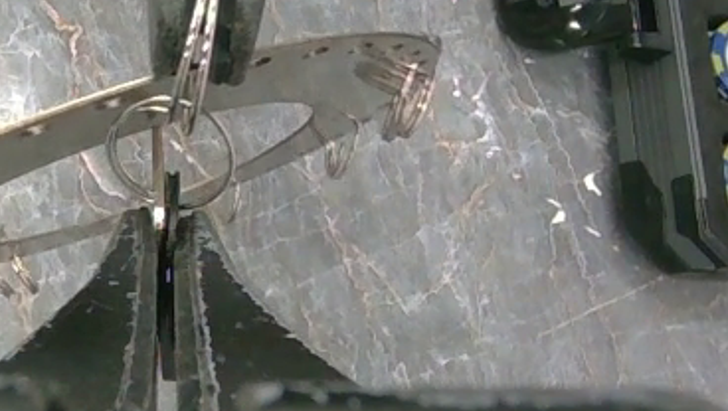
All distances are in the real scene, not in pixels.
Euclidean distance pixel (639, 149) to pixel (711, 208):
42 mm
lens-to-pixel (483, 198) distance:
403 mm
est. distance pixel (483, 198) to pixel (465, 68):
62 mm
